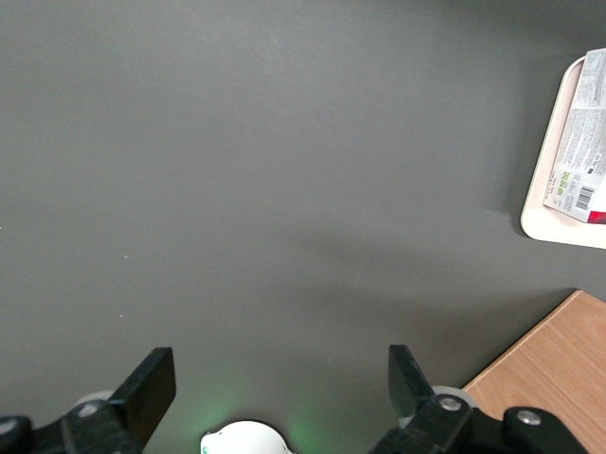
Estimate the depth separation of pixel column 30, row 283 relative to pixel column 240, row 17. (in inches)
About 5.0 inches.
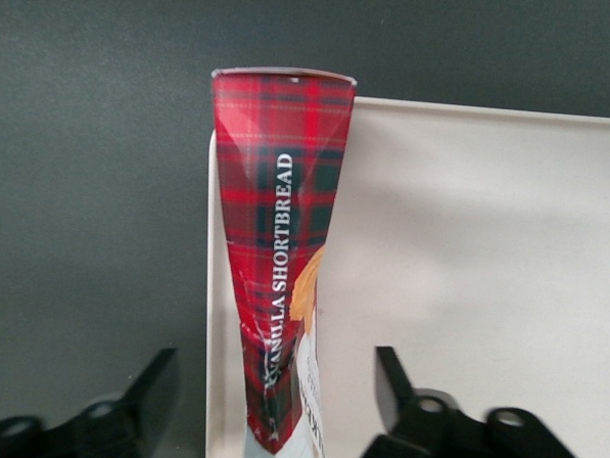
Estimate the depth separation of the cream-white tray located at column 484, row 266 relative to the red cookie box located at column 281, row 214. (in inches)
About 5.5 inches.
